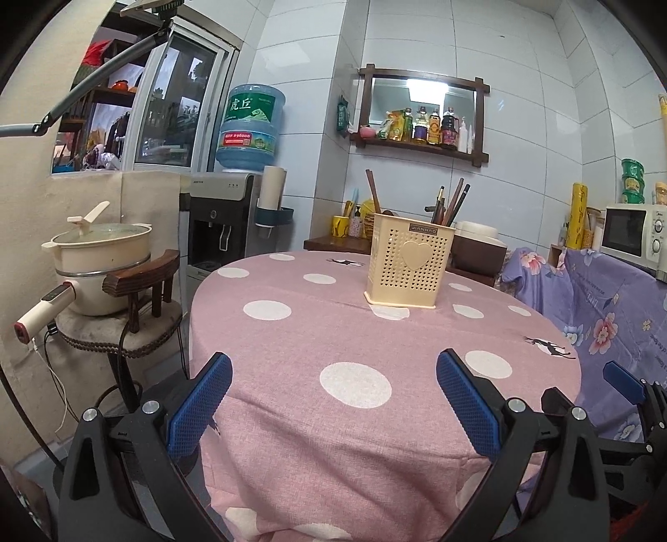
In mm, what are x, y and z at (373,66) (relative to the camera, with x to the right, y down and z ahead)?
(238, -1276, 1126)

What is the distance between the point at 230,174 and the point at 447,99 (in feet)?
4.074

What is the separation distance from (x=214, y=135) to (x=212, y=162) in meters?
0.138

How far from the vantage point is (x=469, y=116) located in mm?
1073

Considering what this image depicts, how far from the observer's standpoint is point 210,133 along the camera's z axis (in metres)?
0.972

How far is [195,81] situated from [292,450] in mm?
1401

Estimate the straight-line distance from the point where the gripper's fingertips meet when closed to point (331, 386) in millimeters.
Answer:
111

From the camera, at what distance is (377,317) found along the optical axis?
1.281 ft

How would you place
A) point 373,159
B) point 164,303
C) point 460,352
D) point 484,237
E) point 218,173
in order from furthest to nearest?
1. point 373,159
2. point 218,173
3. point 484,237
4. point 164,303
5. point 460,352

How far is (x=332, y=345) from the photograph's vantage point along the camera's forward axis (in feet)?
0.966

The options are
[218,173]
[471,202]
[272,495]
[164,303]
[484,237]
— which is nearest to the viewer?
[272,495]

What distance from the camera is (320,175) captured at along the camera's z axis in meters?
1.069

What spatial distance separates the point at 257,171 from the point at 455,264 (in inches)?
34.89

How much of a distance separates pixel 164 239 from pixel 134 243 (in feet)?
1.785

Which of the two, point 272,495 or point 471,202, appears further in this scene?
point 471,202

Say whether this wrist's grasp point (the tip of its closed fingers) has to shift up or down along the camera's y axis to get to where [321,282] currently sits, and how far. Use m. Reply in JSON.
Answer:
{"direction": "up", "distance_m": 0.030}

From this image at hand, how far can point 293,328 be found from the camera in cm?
32.2

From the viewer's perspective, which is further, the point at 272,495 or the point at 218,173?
the point at 218,173

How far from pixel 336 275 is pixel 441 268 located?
0.804 feet

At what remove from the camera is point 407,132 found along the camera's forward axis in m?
1.154

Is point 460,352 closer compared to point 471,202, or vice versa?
point 460,352

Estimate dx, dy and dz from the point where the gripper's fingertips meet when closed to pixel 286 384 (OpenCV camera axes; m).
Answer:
(-0.043, 0.060, 0.084)

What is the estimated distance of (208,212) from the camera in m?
0.922

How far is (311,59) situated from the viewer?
0.896 meters

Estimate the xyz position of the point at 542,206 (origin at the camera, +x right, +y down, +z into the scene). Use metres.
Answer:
(1.182, -0.416, 1.045)

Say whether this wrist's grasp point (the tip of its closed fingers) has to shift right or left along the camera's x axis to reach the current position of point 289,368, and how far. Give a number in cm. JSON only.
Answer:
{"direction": "left", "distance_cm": 4.3}

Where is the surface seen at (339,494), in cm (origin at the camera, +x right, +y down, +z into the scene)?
(0.4, 15.7, 13.8)
